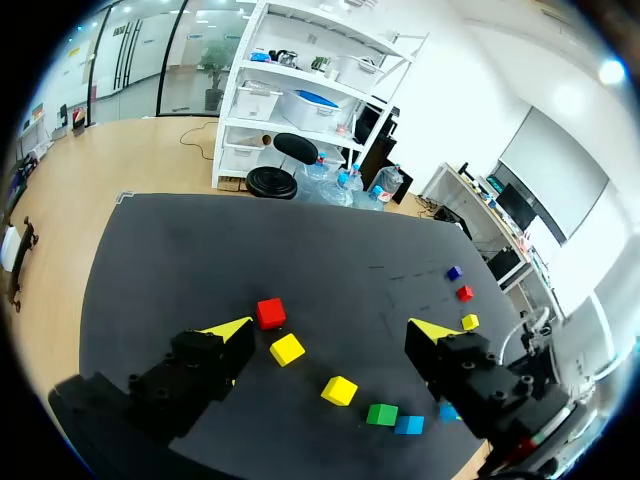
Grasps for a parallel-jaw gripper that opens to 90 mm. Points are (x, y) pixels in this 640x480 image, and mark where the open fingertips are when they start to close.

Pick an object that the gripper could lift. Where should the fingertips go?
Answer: [[250, 320], [286, 313]]

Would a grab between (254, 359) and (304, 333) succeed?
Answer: Yes

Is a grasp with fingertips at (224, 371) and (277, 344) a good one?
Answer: No

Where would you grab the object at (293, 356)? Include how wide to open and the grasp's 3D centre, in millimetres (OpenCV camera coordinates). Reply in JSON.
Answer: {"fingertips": [[267, 362], [300, 341]], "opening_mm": 56, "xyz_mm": [-57, 138, 240]}

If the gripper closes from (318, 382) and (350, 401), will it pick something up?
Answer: Yes

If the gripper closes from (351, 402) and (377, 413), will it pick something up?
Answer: No

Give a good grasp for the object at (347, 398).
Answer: [[310, 384], [358, 396]]

